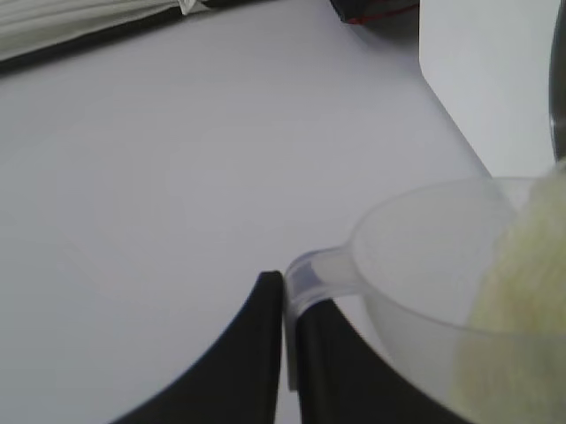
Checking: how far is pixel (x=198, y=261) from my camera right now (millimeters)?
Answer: Somewhere near 649 millimeters.
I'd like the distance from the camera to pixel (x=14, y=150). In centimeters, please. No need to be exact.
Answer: The camera is 103 centimeters from pixel (x=14, y=150).
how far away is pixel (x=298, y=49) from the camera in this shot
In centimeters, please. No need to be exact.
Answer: Its depth is about 114 centimeters.
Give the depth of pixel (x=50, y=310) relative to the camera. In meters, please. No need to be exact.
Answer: 0.64 meters from the camera.
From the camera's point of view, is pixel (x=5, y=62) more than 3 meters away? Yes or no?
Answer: No
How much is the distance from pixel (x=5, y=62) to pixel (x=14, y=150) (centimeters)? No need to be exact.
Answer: Just about 64 centimeters.
